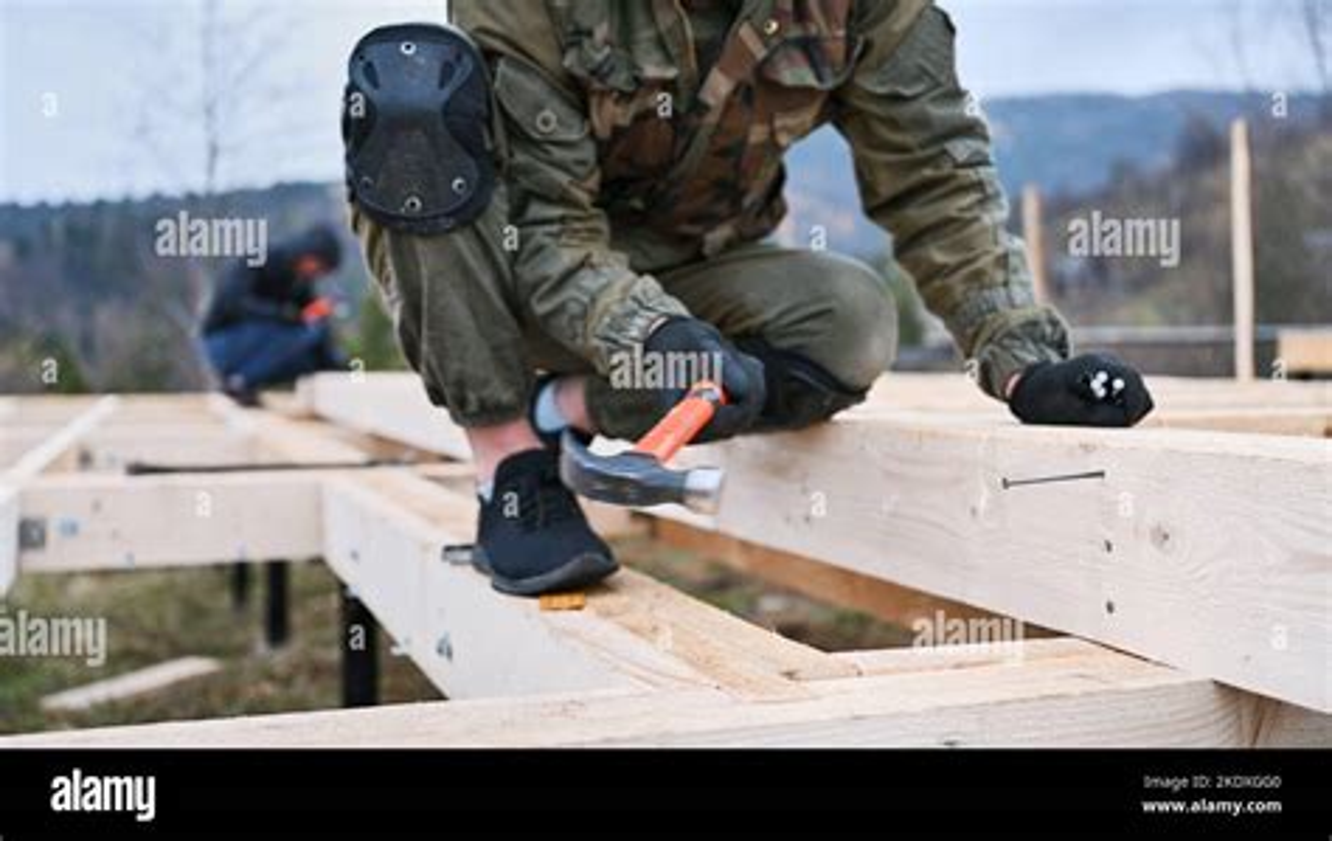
1. Estimate the true distance between the hammer near (650,462) and the black sneaker near (538,533).
A) 1.1 feet
B) 0.6 feet
A
2. How far from the camera would you say the black glove with white print near (1080,395) is?
A) 2.8 feet
B) 1.8 feet
C) 6.4 feet
D) 4.2 feet
C
3. What is the direct line distance between point (439,111) and the black glove with white print near (1080,395)?
A) 4.3 feet
B) 2.1 feet
C) 1.0 feet
B
4. i need the depth for the black knee pad near (420,127)
A) 23.9 feet
B) 15.4 feet
C) 6.4 feet
D) 10.0 feet
C
5. How far is point (569,133) to the black knee pad near (420,127)?
A) 0.5 feet
B) 0.1 feet
C) 0.9 feet
D) 0.2 feet
A
6. How far away does point (569,133) sit from the point where this was shot?
A) 3.2 feet
B) 6.6 feet
B
7. Is the hammer more remote from the camera than the black sneaker near (538,533)?
A) No
B) Yes
A
